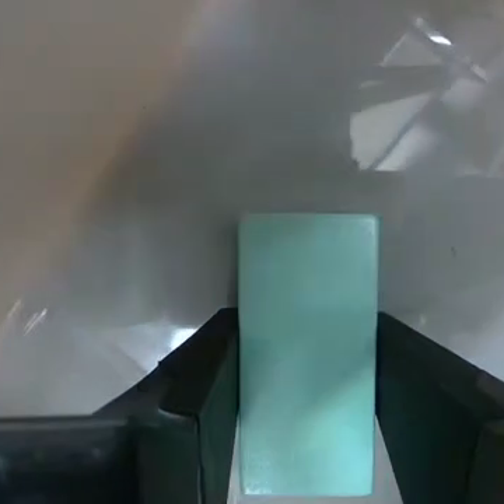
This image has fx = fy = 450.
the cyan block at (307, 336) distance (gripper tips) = 0.6 in
